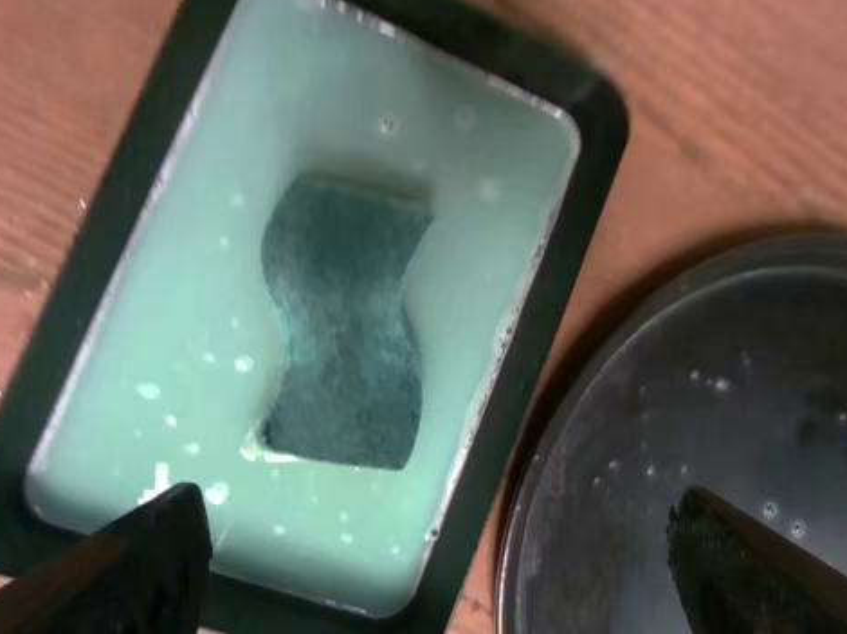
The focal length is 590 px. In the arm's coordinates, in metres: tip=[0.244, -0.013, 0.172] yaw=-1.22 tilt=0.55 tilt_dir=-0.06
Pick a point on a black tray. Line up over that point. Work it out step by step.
Black tray: pixel (9, 541)
Spot straight below the gripper: (351, 409)
Error right in the picture ≈ -0.128 m
Error up in the picture ≈ -0.049 m
Picture right, in the arm's axes = (cos(yaw), sin(yaw)) = (cos(-1.22), sin(-1.22)) = (0.344, -0.939)
Picture up, in the arm's axes = (-sin(yaw), cos(yaw)) = (0.939, 0.344)
Move = error right × picture right + error up × picture up = -0.128 × (0.344, -0.939) + (-0.049) × (0.939, 0.344) = (-0.090, 0.103) m
Goal = tip + move = (0.244, -0.013) + (-0.090, 0.103) = (0.154, 0.090) m
Distance to move = √((-0.090)² + 0.103²) = 0.137 m
Lined up before the move (within 0.02 m)? 0.137 ≥ 0.02, so no
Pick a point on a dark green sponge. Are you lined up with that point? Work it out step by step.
Dark green sponge: pixel (346, 229)
Spot straight below the gripper: (351, 409)
Error right in the picture ≈ -0.003 m
Error up in the picture ≈ 0.073 m
Picture right, in the arm's axes = (cos(yaw), sin(yaw)) = (cos(-1.22), sin(-1.22)) = (0.344, -0.939)
Picture up, in the arm's axes = (-sin(yaw), cos(yaw)) = (0.939, 0.344)
Move = error right × picture right + error up × picture up = -0.003 × (0.344, -0.939) + 0.073 × (0.939, 0.344) = (0.068, 0.028) m
Goal = tip + move = (0.244, -0.013) + (0.068, 0.028) = (0.312, 0.015) m
Distance to move = √(0.068² + 0.028²) = 0.074 m
Lined up (within 0.02 m)? 0.074 ≥ 0.02, so no
